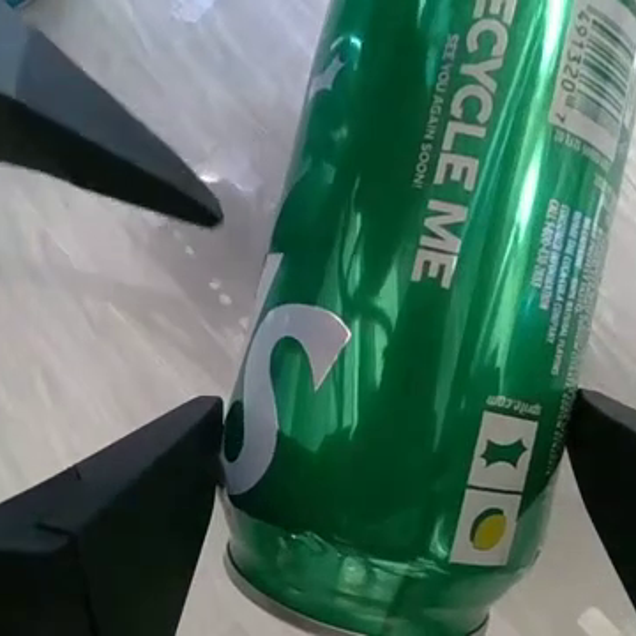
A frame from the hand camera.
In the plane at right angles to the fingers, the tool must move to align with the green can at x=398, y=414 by 3 millimeters left and 15 millimeters up.
